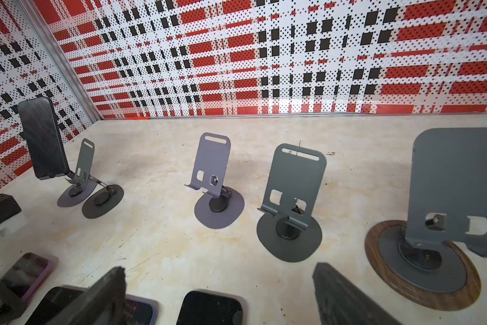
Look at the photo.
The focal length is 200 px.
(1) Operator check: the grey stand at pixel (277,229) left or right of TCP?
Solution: right
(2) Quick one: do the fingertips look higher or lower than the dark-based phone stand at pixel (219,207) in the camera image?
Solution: Lower
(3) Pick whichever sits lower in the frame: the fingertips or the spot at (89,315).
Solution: The spot at (89,315)
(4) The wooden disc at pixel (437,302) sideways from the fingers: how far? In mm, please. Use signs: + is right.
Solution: +212
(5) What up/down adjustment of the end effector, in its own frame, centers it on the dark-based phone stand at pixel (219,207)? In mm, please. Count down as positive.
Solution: +112
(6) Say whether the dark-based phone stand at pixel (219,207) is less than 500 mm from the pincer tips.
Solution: Yes
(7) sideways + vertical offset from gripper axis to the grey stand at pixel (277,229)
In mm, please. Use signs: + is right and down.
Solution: +84, +107
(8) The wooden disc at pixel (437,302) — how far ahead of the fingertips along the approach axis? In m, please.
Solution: 0.050
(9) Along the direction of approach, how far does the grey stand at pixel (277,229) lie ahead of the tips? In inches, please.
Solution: 5.9
